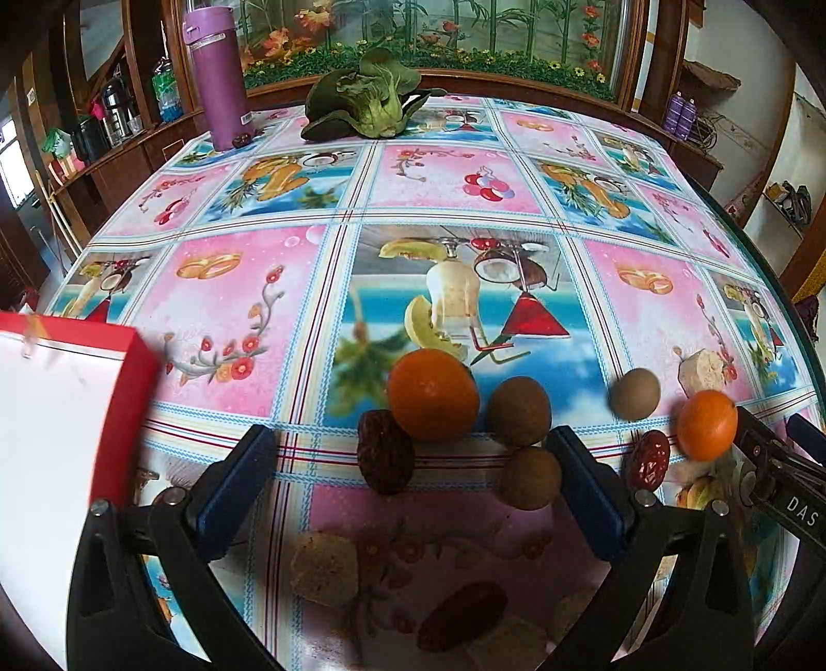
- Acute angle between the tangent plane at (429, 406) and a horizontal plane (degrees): 36
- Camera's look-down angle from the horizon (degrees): 54
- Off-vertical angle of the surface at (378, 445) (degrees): 82
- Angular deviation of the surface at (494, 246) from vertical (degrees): 90
